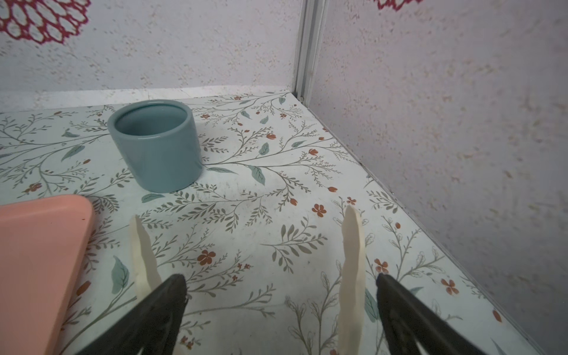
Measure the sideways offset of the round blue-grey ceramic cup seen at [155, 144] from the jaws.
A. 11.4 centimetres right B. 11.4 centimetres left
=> B
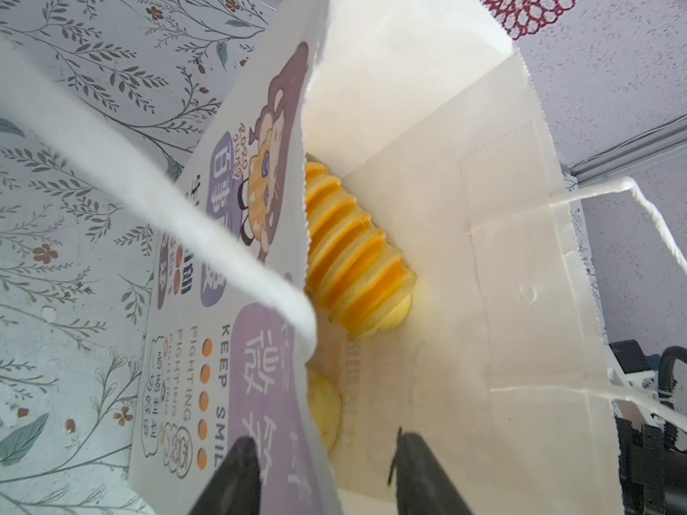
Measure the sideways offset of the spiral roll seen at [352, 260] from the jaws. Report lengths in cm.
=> 1.4 centimetres right
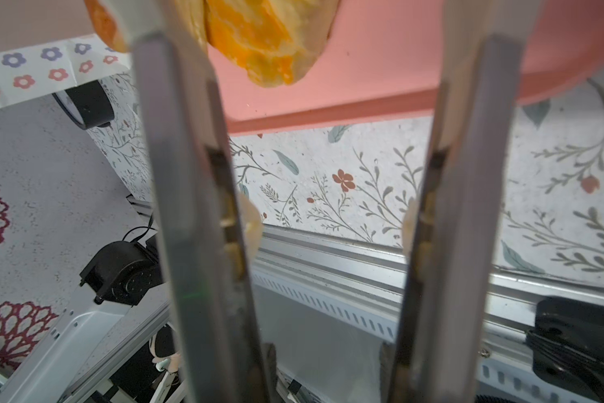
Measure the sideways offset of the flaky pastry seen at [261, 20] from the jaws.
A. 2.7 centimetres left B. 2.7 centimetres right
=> A
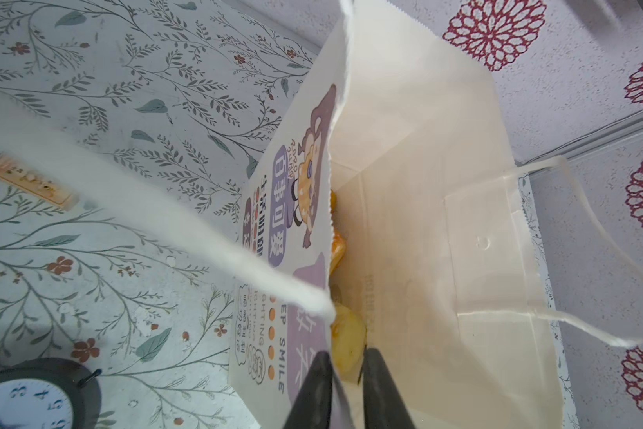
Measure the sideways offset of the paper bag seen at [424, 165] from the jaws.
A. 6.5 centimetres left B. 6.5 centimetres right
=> B
